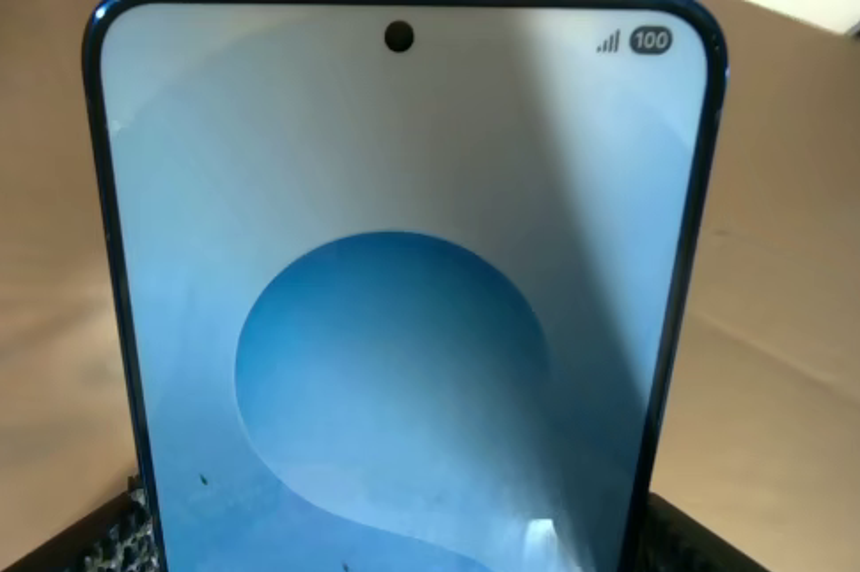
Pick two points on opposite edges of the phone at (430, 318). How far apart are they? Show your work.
Physical span: about 7.6 cm
Endpoints: (119, 318), (680, 318)
Apparent span = 680 - 119 = 561 px
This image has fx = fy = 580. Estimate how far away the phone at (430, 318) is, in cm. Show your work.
Depth = focal length * physical span / apparent span = 580 * 7.6 / 561 = 7.9 cm
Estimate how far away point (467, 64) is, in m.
0.068
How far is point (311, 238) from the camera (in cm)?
7.5
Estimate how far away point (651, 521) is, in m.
0.083
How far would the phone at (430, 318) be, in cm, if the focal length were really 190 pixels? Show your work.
Depth = focal length * physical span / apparent span = 190 * 7.6 / 561 = 2.6 cm
